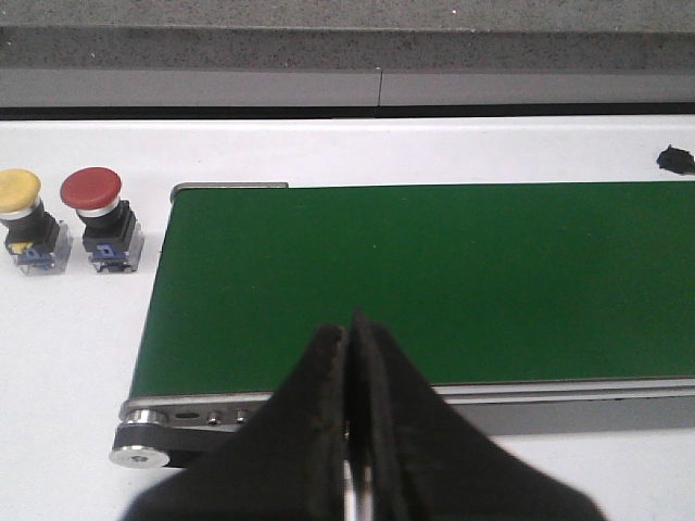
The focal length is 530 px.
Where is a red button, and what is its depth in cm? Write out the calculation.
Location: (90, 189)
Edges: (61, 188), (119, 188)
Size in pixels = 119 - 61 = 58 px
Real size ≈ 3.7 cm
Depth = focal length * real size / size in pixels = 530 * 3.7 / 58 = 33.8 cm
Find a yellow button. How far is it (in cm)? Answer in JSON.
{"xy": [20, 187], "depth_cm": 35.2}
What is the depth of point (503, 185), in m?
0.381
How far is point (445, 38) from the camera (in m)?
0.471
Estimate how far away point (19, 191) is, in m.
0.349
